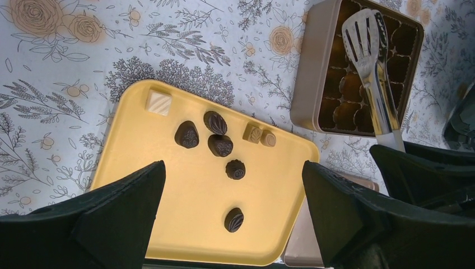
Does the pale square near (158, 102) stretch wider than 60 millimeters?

No.

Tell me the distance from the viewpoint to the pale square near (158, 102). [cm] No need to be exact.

27 centimeters.

